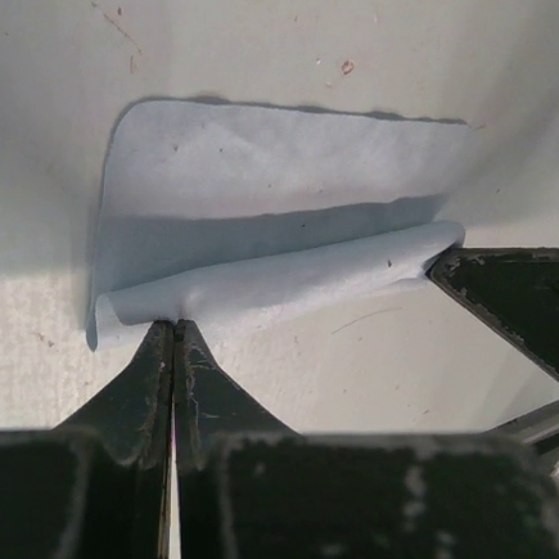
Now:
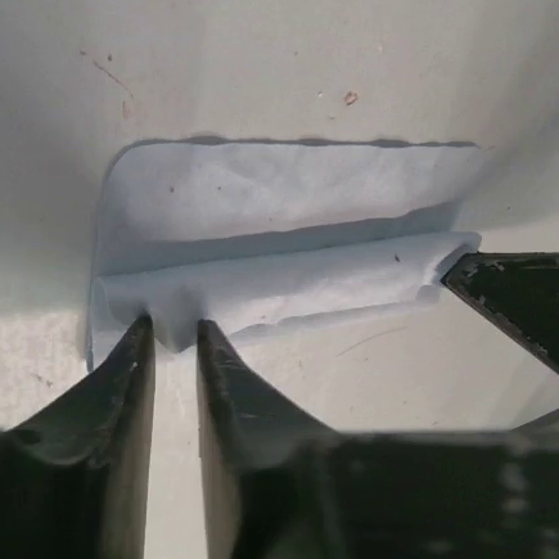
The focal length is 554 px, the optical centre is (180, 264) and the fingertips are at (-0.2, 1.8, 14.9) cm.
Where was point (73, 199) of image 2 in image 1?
[80, 151]
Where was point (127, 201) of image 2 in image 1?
[133, 157]
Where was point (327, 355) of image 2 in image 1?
[322, 332]
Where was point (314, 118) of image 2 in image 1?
[312, 85]
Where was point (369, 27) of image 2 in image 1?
out of view
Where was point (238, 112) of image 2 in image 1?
[240, 74]
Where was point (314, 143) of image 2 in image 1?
[312, 110]
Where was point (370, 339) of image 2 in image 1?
[365, 318]
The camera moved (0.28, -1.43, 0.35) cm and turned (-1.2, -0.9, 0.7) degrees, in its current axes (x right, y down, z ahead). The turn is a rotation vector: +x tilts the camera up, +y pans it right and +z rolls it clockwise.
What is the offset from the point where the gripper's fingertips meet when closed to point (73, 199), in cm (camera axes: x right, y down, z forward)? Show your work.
Match in image 1: (80, 151)
Lens distortion: small
With the camera's turn undone = (80, 151) rotated by (1.2, 0.9, -0.7) degrees = (87, 140)
Shift in y = 140 − 199 = -59 px
Pixels from centre = 140 − 264 = -124 px
Depth = (focal length × move down − pixels from centre × move ahead) / shift = (554 × (-1.43) − (-124) × 0.35) / (-59) = (-792.22 − (-43.4)) / (-59) = -748.82 / (-59) = 12.7 cm
Right of the camera = (x − centre x) × depth / focal length = (73 − 180) × 12.7 / 554 = -2.5 cm
Down from the camera = (y − centre y) × depth / focal length = (199 − 264) × 12.7 / 554 = -1.5 cm
Offset = (right, down, depth) − fingertips = (-2.5, -1.5, 12.7) − (-0.2, 1.8, 14.9) = (-2.3, -3.3, -2.2) cm
Would closing now pinch that exact spot? no
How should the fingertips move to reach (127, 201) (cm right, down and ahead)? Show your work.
Match in image 1: (133, 157)
Lens distortion: small
With the camera's turn undone = (133, 157) rotated by (1.2, 0.9, -0.7) degrees = (140, 146)
Shift in y = 146 − 201 = -55 px
Pixels from centre = 146 − 264 = -118 px
Depth = (focal length × move down − pixels from centre × move ahead) / shift = (554 × (-1.43) − (-118) × 0.35) / (-55) = (-792.22 − (-41.3)) / (-55) = -750.92 / (-55) = 13.7 cm
Right of the camera = (x − centre x) × depth / focal length = (127 − 180) × 13.7 / 554 = -1.3 cm
Down from the camera = (y − centre y) × depth / focal length = (201 − 264) × 13.7 / 554 = -1.6 cm
Offset = (right, down, depth) − fingertips = (-1.3, -1.6, 13.7) − (-0.2, 1.8, 14.9) = (-1.1, -3.4, -1.2) cm
Would closing now pinch that exact spot? no
